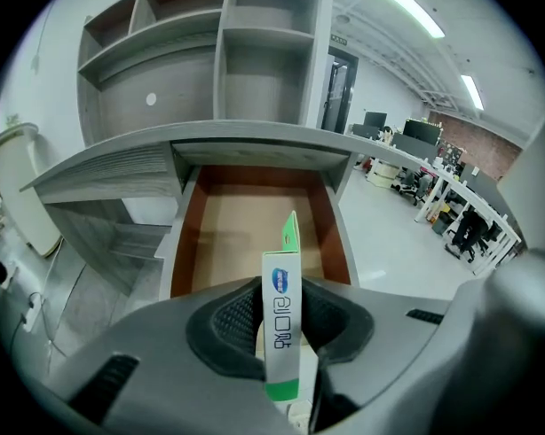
Query: How far is the spot at pixel column 228, row 195 to the spot at pixel column 226, row 168, in millimetres? Number only.
Result: 44
Query: Which has the larger depth value, the spot at pixel column 336, row 218 or the spot at pixel column 275, row 327?
Result: spot at pixel column 336, row 218
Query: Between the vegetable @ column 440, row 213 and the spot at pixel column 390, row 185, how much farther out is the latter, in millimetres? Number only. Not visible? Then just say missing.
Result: missing
Query: How far away does the bare drawer floor sit from the point where this was shot, in millimetres? Number only. Not visible? Then just say missing.
Result: 198
